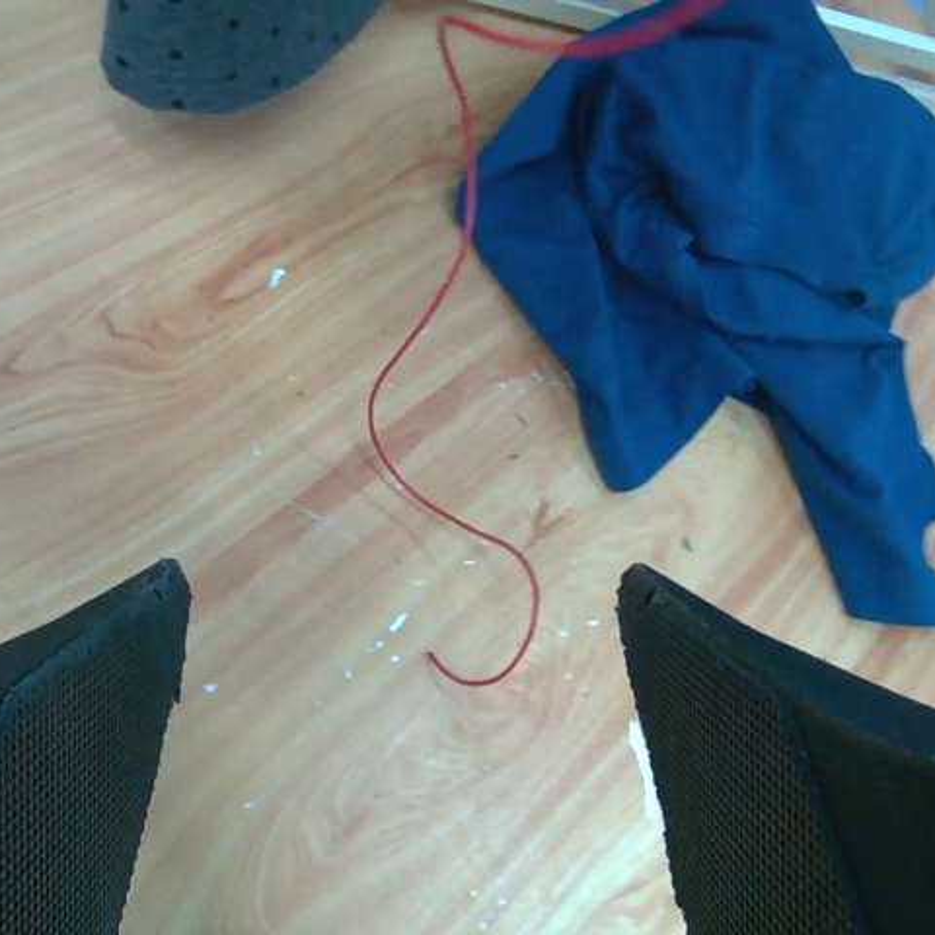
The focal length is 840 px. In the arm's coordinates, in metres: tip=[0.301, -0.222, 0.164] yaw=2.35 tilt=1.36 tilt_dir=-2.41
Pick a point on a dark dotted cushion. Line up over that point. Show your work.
Dark dotted cushion: at (203, 57)
Spot straight below the gripper: (299, 738)
Gap right in the image ≈ -0.061 m
Gap up in the image ≈ 0.220 m
Image right, in the arm's axes = (cos(yaw), sin(yaw)) = (cos(2.35), sin(2.35)) = (-0.703, 0.711)
Image up, in the arm's axes = (-sin(yaw), cos(yaw)) = (-0.711, -0.703)
Move = gap right × image right + gap up × image up = -0.061 × (-0.703, 0.711) + 0.220 × (-0.711, -0.703) = (-0.114, -0.198) m
Target = tip + move = (0.301, -0.222) + (-0.114, -0.198) = (0.187, -0.420) m
Distance to move = √((-0.114)² + (-0.198)²) = 0.228 m
Lined up to begin with (within 0.02 m)? 0.228 ≥ 0.02, so no
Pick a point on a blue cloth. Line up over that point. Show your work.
Blue cloth: at (731, 186)
Spot straight below the gripper: (299, 738)
Gap right in the image ≈ 0.169 m
Gap up in the image ≈ 0.238 m
Image right, in the arm's axes = (cos(yaw), sin(yaw)) = (cos(2.35), sin(2.35)) = (-0.703, 0.711)
Image up, in the arm's axes = (-sin(yaw), cos(yaw)) = (-0.711, -0.703)
Move = gap right × image right + gap up × image up = 0.169 × (-0.703, 0.711) + 0.238 × (-0.711, -0.703) = (-0.288, -0.047) m
Target = tip + move = (0.301, -0.222) + (-0.288, -0.047) = (0.013, -0.269) m
Distance to move = √((-0.288)² + (-0.047)²) = 0.292 m
Lined up to begin with (within 0.02 m)? 0.292 ≥ 0.02, so no
